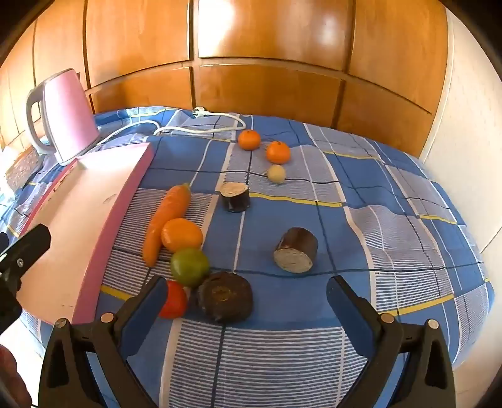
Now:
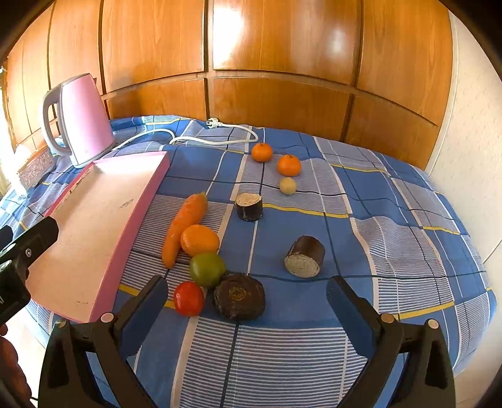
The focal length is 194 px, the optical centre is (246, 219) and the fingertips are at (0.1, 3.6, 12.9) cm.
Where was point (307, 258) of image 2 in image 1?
[298, 252]
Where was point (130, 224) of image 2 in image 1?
[111, 220]
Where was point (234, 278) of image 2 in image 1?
[217, 277]
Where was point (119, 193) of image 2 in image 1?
[101, 188]
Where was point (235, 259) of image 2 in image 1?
[220, 255]
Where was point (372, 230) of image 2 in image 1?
[367, 219]
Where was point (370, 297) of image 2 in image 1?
[367, 292]
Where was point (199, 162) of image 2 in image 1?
[183, 152]
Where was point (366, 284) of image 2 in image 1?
[363, 278]
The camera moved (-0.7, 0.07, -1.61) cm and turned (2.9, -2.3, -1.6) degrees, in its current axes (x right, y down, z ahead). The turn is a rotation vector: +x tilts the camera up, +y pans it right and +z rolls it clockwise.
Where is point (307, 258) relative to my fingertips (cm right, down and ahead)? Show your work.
Same point in image 1: (298, 252)
Lens distortion: small
Without the rotation = (298, 252) rotated by (-2.9, 2.3, 1.6) degrees = (306, 264)
Parallax in y = 264 − 258 = 6 px, too small to triangulate
Depth ≈ 16.2 cm
Right of the camera ≈ 5.3 cm
Down from the camera ≈ 3.4 cm
Offset = (right, down, depth) − fingertips = (5.3, 3.4, 16.2) − (0.1, 3.6, 12.9) = (5.2, -0.2, 3.3) cm
Between the fingers? no
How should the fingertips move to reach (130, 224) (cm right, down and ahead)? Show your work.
Same point in image 1: (111, 220)
Lens distortion: too large to triangulate
Depth ≈ 18.7 cm
Right of the camera ≈ -12.9 cm
Down from the camera ≈ 0.6 cm
Offset = (right, down, depth) − fingertips = (-12.9, 0.6, 18.7) − (0.1, 3.6, 12.9) = (-13.0, -3.0, 5.8) cm
Between the fingers? no
